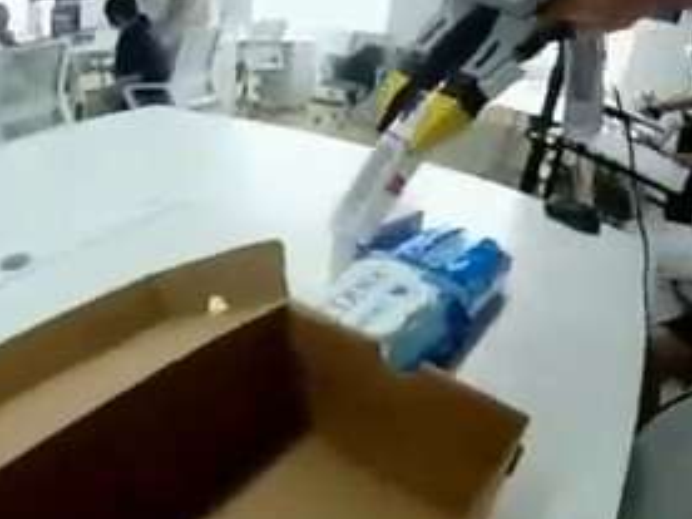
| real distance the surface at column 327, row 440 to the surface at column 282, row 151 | 696 millimetres |
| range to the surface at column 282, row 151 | 933 millimetres |
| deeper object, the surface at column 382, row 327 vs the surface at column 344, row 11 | the surface at column 344, row 11 |
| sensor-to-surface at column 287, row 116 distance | 4568 millimetres |
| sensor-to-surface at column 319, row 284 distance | 510 millimetres |
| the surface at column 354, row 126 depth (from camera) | 4517 millimetres |
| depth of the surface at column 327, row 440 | 316 millimetres |
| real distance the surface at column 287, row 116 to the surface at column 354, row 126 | 597 millimetres |
